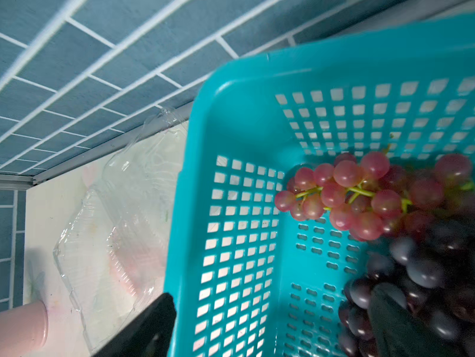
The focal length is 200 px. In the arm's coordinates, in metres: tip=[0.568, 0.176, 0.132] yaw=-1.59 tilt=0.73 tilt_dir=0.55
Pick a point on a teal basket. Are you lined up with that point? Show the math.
Teal basket: at (431, 88)
Where the gripper would land if lowered straight down: (315, 256)
Gap right in the image ≈ 0.076 m
Gap up in the image ≈ 0.094 m
Image right, in the arm's axes = (cos(yaw), sin(yaw)) = (cos(-1.59), sin(-1.59)) = (-0.019, -1.000)
Image up, in the arm's axes = (-sin(yaw), cos(yaw)) = (1.000, -0.019)
Move = gap right · image right + gap up · image up = 0.076 · (-0.019, -1.000) + 0.094 · (1.000, -0.019) = (0.093, -0.078) m
Goal = tip + move = (0.568, 0.176) + (0.093, -0.078) = (0.661, 0.098) m
Length of the move = √(0.093² + (-0.078)²) = 0.121 m
Lined up (within 0.02 m)? 0.121 ≥ 0.02, so no
